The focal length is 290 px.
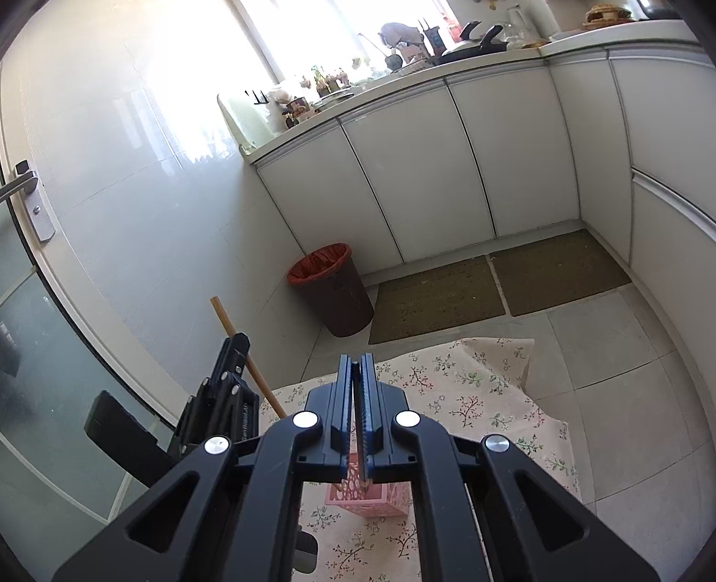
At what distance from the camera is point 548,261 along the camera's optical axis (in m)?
0.92

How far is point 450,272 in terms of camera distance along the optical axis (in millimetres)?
1145

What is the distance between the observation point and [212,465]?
56 millimetres

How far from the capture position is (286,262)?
43.94 inches

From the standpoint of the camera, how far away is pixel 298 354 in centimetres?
104.7

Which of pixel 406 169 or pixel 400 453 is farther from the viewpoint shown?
pixel 406 169

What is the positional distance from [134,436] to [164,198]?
2.509ft

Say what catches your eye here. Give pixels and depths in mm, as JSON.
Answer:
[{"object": "pink basket", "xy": [366, 502], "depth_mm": 249}, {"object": "floral tablecloth", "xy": [477, 386], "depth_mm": 415}]

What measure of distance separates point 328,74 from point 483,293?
1.39 m

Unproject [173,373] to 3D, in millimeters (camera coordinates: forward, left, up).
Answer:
(568, 448, -199)

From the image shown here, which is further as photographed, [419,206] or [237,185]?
[419,206]

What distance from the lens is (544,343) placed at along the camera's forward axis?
2.226 ft

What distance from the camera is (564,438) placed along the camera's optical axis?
11.40 inches

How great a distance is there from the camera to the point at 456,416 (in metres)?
0.39

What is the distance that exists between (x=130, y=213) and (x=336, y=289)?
2.316 ft

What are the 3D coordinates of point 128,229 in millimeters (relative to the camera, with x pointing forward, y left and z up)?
(521, 564, 154)

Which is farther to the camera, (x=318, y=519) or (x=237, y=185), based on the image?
(x=237, y=185)

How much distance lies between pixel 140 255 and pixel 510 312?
1.08 metres
